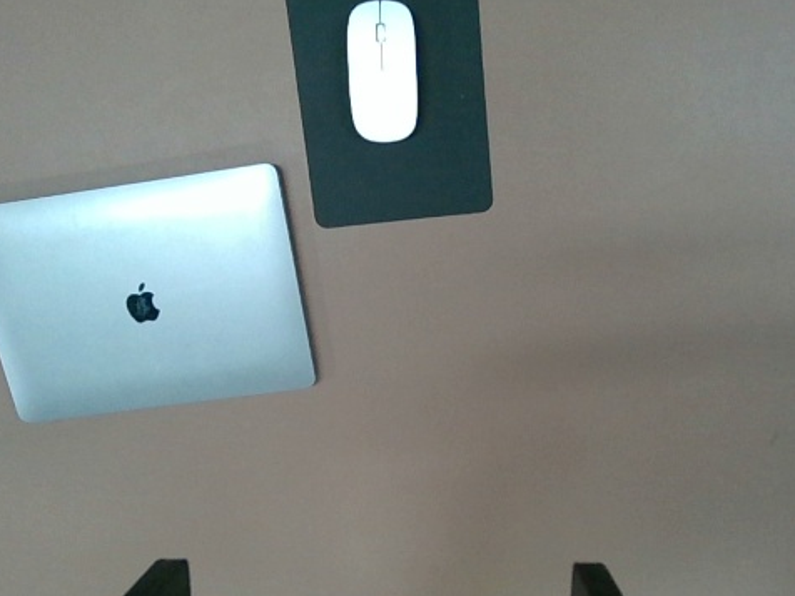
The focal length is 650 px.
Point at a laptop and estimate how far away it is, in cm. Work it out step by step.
Position in the image: (146, 294)
Endpoints: (119, 185), (153, 406)
Size in pixels = √((153 − 119)² + (406 − 185)²) = 224 px
True size ≈ 21.3 cm
Distance from the camera = focal length × true size ÷ size in pixels = 650 × 21.3 ÷ 224 = 61.8 cm
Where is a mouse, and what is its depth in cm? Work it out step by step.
Position in the image: (384, 102)
Endpoints: (379, 0), (385, 142)
Size in pixels = √((385 − 379)² + (142 − 0)²) = 142 px
True size ≈ 11.4 cm
Distance from the camera = focal length × true size ÷ size in pixels = 650 × 11.4 ÷ 142 = 52.2 cm
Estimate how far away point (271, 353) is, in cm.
62.4
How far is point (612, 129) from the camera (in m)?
0.577
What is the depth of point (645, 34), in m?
0.557
